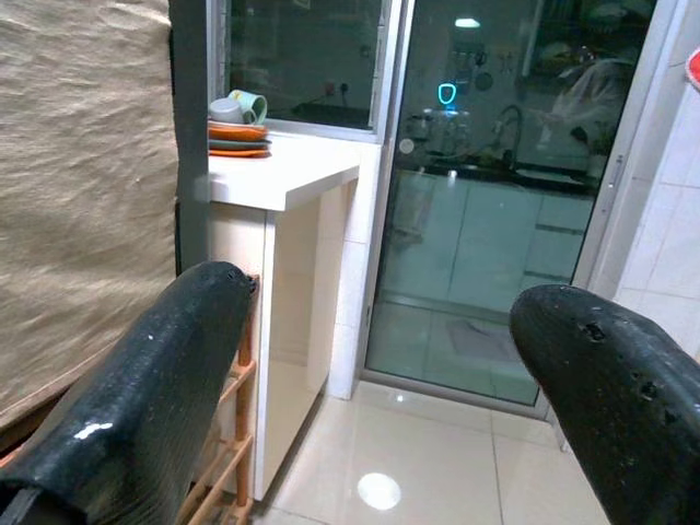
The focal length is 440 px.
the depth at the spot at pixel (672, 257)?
It's roughly 97.9cm from the lens.
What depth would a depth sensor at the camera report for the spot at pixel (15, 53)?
About 31.1cm.
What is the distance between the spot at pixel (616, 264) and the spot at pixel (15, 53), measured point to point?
It comes to 113.9cm.
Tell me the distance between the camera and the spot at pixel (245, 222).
The depth is 74.1cm.
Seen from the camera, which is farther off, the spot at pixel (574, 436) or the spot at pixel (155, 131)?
Looks like the spot at pixel (155, 131).
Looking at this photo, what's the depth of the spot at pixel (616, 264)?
Maybe 104.3cm.
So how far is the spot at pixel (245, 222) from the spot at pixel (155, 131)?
Estimated: 29.7cm.
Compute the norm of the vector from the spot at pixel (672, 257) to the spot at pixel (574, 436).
They're about 111.7cm apart.
